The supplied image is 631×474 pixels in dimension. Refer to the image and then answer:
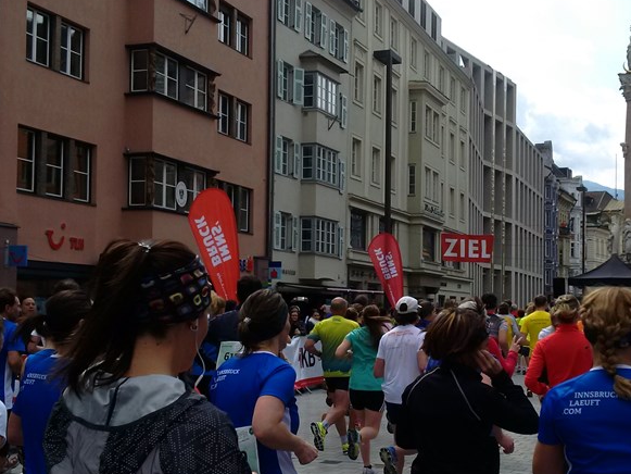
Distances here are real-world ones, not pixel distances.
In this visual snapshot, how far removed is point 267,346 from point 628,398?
6.25 feet

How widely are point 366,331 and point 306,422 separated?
497 centimetres

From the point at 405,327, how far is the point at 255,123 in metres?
23.9

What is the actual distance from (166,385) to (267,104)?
31939mm

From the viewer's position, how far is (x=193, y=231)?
14596 millimetres

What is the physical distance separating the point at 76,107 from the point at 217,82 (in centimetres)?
689

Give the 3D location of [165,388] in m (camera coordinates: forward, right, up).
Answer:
(2.25, -0.35, -0.35)

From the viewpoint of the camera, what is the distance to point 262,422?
14.6 feet

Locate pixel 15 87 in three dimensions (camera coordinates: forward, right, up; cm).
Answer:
(2228, -676, 337)

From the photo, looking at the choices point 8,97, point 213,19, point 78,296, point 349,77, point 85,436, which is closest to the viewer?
point 85,436

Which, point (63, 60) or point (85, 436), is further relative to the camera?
point (63, 60)

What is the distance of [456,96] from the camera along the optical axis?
59291 mm

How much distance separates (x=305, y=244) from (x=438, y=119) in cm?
1889

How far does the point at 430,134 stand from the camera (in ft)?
168

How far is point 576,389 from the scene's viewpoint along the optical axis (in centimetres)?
377

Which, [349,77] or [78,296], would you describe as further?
[349,77]

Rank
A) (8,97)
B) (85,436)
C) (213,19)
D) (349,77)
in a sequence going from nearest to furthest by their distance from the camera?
(85,436) < (8,97) < (213,19) < (349,77)

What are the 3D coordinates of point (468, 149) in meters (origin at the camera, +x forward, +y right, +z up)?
(61.14, 9.77, 5.57)

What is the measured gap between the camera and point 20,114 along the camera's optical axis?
2242cm

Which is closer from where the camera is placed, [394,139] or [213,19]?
[213,19]

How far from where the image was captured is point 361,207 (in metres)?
41.4

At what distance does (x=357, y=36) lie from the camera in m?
42.5

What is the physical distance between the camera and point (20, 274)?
2271 cm
